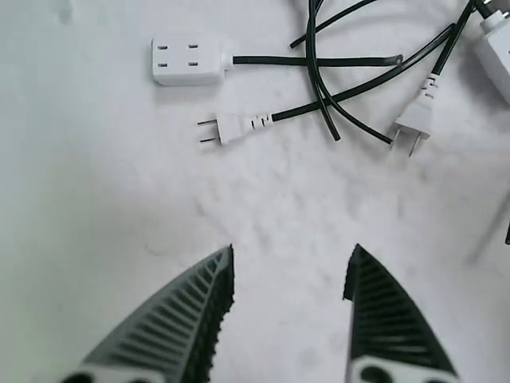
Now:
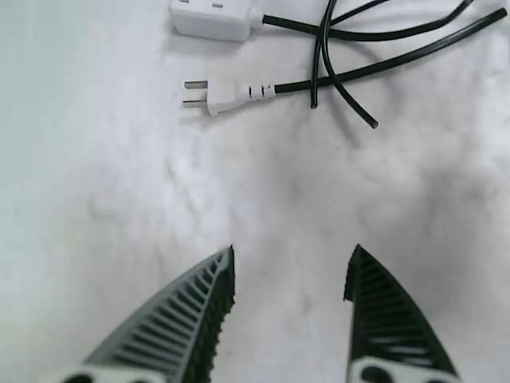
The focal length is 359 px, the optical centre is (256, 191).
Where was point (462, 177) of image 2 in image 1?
[417, 166]
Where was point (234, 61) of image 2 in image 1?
[219, 102]
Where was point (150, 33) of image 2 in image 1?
[136, 88]
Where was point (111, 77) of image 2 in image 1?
[119, 137]
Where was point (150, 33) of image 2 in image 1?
[136, 87]
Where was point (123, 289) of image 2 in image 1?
hidden
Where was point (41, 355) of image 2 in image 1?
hidden
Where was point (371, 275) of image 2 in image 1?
on the gripper
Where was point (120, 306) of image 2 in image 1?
hidden
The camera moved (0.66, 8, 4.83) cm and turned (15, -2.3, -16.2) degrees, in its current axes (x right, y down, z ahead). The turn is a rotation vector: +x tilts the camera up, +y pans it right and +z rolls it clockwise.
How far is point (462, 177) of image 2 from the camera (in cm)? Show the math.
Match in image 1: (417, 166)
Lens distortion: small
Without the rotation = (417, 166) rotated by (-15, 2.3, 16.2) degrees = (427, 311)
Shift in y = 311 - 177 = 134 px
Pixels from centre = 311 - 191 = 120 px
Depth = (focal length * move down - pixels from centre * move ahead) / shift = (359 * 8 - 120 * 4.83) / 134 = (2872 - 579.6) / 134 = 2292.4 / 134 = 17.1 cm
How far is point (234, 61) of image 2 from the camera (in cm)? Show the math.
Match in image 1: (219, 102)
Lens distortion: small
Without the rotation = (219, 102) rotated by (-15, 2.3, 16.2) degrees = (247, 192)
Shift in y = 192 - 61 = 131 px
Pixels from centre = 192 - 191 = 1 px
Depth = (focal length * move down - pixels from centre * move ahead) / shift = (359 * 8 - 1 * 4.83) / 131 = (2872 - 4.83) / 131 = 2867.17 / 131 = 21.9 cm
